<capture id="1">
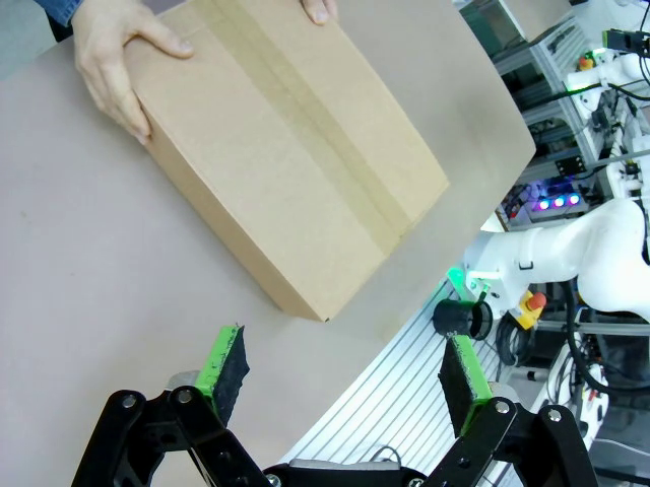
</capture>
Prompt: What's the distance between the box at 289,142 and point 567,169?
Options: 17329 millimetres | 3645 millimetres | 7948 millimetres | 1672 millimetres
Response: 1672 millimetres

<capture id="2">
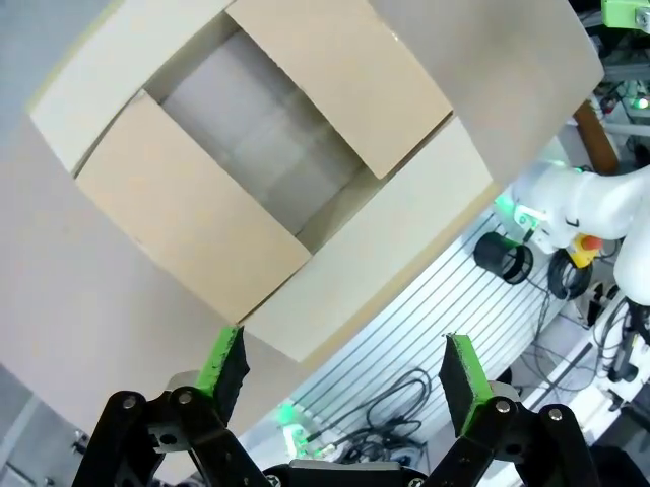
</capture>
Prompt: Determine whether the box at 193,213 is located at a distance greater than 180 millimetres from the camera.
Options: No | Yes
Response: Yes

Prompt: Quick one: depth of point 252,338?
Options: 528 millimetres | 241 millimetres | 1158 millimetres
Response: 528 millimetres

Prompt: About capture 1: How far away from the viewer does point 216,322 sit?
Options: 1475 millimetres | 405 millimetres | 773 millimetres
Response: 405 millimetres

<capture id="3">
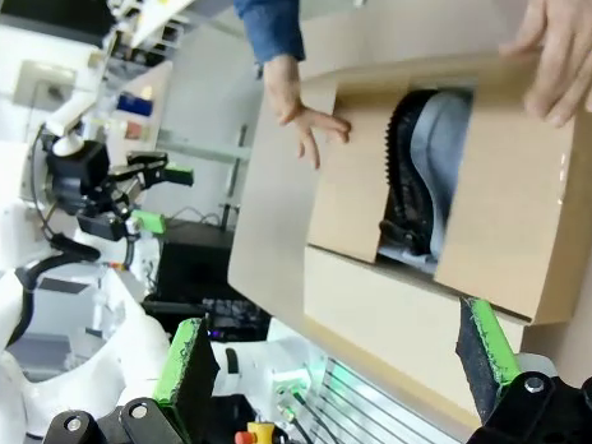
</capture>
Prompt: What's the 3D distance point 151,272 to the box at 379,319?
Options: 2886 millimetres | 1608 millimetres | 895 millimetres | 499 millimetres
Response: 1608 millimetres

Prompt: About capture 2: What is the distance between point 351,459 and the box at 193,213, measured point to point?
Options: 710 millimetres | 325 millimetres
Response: 710 millimetres

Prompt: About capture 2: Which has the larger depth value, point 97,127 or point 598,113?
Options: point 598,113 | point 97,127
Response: point 598,113

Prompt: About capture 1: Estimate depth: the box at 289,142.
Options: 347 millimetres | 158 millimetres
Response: 347 millimetres

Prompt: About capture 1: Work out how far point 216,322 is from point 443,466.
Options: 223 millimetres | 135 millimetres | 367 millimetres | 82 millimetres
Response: 367 millimetres

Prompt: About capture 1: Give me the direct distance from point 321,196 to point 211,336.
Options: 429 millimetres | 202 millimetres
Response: 202 millimetres

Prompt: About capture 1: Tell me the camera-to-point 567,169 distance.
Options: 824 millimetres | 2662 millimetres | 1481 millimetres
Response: 1481 millimetres

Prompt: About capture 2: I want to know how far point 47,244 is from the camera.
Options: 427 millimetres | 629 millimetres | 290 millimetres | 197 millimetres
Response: 427 millimetres

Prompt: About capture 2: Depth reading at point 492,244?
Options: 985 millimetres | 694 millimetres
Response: 694 millimetres

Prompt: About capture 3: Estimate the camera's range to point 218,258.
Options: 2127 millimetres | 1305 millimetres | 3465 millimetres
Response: 2127 millimetres

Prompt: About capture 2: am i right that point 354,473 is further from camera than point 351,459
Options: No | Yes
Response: No

